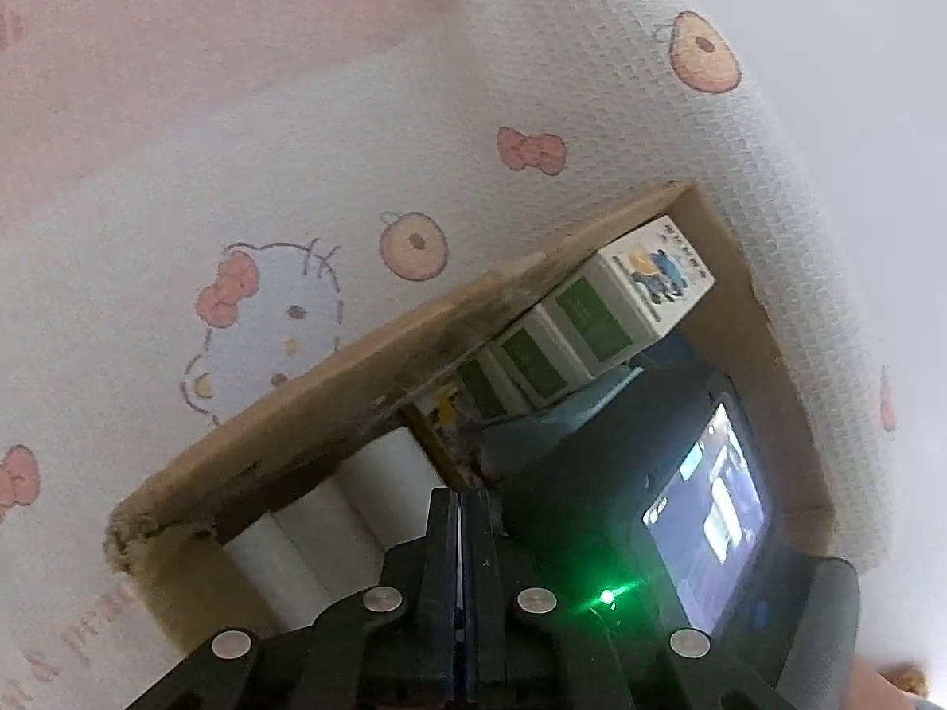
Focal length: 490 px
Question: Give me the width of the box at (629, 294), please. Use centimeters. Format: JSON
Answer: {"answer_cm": 4.8}

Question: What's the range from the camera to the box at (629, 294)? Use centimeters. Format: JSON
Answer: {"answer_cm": 21.0}

